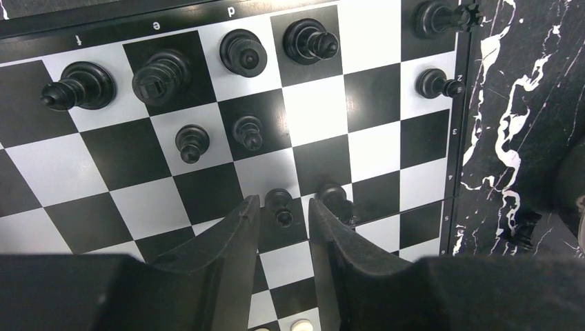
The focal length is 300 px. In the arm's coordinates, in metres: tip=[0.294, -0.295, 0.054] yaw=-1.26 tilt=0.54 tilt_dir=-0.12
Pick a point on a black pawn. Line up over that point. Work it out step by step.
Black pawn: at (279, 201)
Where the gripper would land: (276, 190)
Error right in the picture ≈ 0.002 m
Error up in the picture ≈ -0.005 m
Picture right, in the arm's axes = (cos(yaw), sin(yaw)) = (cos(-1.26), sin(-1.26)) = (0.306, -0.952)
Picture up, in the arm's axes = (-sin(yaw), cos(yaw)) = (0.952, 0.306)
Move = error right × picture right + error up × picture up = 0.002 × (0.306, -0.952) + (-0.005) × (0.952, 0.306) = (-0.004, -0.003) m
New position = tip + move = (0.294, -0.295) + (-0.004, -0.003) = (0.290, -0.298) m
Distance to move = √((-0.004)² + (-0.003)²) = 0.005 m
Lined up to begin with (within 0.02 m)? 0.005 < 0.02, so yes
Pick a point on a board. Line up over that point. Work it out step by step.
Board: at (317, 109)
Where the gripper would land: (276, 190)
Error right in the picture ≈ 0.022 m
Error up in the picture ≈ 0.043 m
Picture right, in the arm's axes = (cos(yaw), sin(yaw)) = (cos(-1.26), sin(-1.26)) = (0.306, -0.952)
Picture up, in the arm's axes = (-sin(yaw), cos(yaw)) = (0.952, 0.306)
Move = error right × picture right + error up × picture up = 0.022 × (0.306, -0.952) + 0.043 × (0.952, 0.306) = (0.048, -0.008) m
New position = tip + move = (0.294, -0.295) + (0.048, -0.008) = (0.342, -0.303) m
Distance to move = √(0.048² + (-0.008)²) = 0.049 m
Lined up to begin with (within 0.02 m)? 0.049 ≥ 0.02, so no
